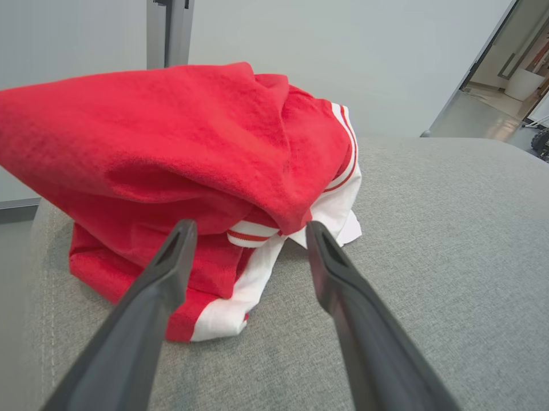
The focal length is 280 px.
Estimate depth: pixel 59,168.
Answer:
Approx. 118 millimetres.
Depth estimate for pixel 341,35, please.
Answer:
Approx. 665 millimetres.
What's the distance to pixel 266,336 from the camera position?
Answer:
Approx. 183 millimetres.
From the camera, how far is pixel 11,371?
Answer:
Approx. 371 millimetres.
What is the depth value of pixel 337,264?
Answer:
Approx. 87 millimetres.
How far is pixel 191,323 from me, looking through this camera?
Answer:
Approx. 157 millimetres.
